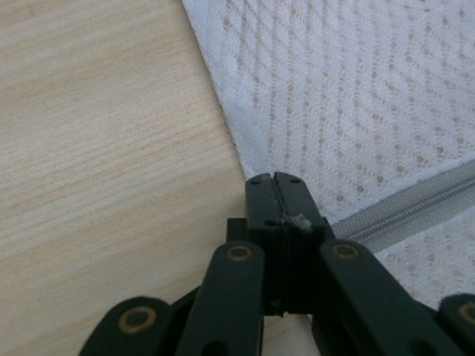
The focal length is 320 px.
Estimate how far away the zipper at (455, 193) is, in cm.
12.7
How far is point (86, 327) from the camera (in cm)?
10.8
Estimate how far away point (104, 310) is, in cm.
10.9
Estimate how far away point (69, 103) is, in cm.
11.3
